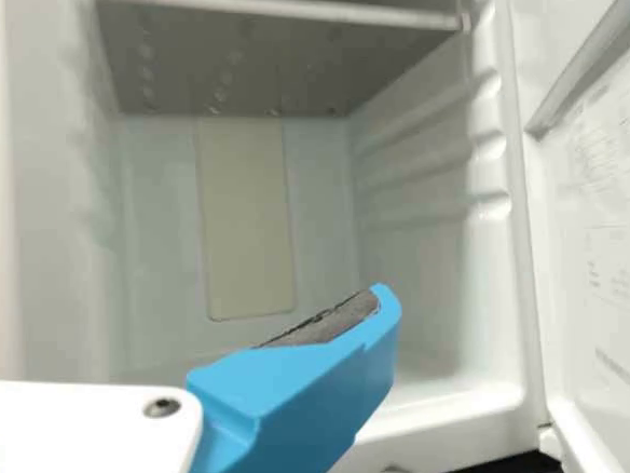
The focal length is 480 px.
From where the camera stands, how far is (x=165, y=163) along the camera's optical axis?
468mm

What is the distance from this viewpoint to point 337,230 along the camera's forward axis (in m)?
0.518

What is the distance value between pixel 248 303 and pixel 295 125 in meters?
0.190

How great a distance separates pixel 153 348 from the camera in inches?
18.10

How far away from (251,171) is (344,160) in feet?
0.334

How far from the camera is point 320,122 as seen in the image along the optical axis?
1.689 feet

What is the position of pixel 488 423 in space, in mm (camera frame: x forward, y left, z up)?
(303, -107, -116)

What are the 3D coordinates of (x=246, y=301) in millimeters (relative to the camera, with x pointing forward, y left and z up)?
(487, 69, -65)

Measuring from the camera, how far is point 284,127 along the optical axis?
1.652ft

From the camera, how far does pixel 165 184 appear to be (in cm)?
46.6

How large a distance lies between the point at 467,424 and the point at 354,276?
24.0cm

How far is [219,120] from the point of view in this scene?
485 millimetres

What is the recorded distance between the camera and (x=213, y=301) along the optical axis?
0.478 meters

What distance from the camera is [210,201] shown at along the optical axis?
48.0cm

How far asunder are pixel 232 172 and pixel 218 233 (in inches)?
2.48

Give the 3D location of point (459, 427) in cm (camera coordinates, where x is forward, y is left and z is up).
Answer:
(29.8, -8.8, -11.6)
